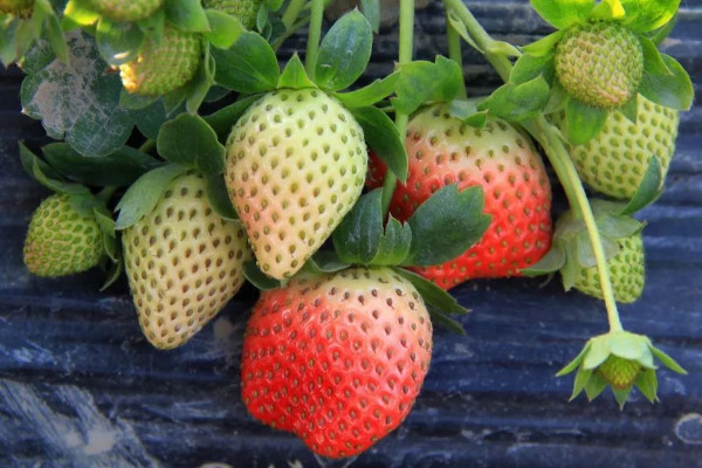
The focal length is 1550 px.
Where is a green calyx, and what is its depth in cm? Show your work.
Pixel: (618, 366)
Opposite edges: (557, 373), (675, 362)
Size in pixels = √((675 - 557)² + (373 - 362)²) = 119 px
Actual size ≈ 2.5 cm
Depth = focal length · actual size / size in pixels = 1550 · 2.5 / 119 = 32.6 cm
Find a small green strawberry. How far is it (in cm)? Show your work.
Pixel: (293, 173)
Opposite edges: (276, 279), (309, 89)
Size in pixels = √((309 - 276)² + (279 - 89)²) = 193 px
Actual size ≈ 3.9 cm
Depth = focal length · actual size / size in pixels = 1550 · 3.9 / 193 = 31.3 cm
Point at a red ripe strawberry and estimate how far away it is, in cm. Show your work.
Pixel: (337, 357)
Opposite edges: (253, 413), (421, 301)
Size in pixels = √((421 - 253)² + (413 - 301)²) = 202 px
Actual size ≈ 4.3 cm
Depth = focal length · actual size / size in pixels = 1550 · 4.3 / 202 = 33.0 cm
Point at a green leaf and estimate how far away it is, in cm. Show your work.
Pixel: (78, 101)
Opposite edges: (50, 62), (116, 150)
Size in pixels = √((116 - 50)² + (150 - 62)²) = 110 px
Actual size ≈ 2.3 cm
Depth = focal length · actual size / size in pixels = 1550 · 2.3 / 110 = 32.4 cm
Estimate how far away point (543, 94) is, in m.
0.320
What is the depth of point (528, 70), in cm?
31.9
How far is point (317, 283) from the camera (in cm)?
33.3
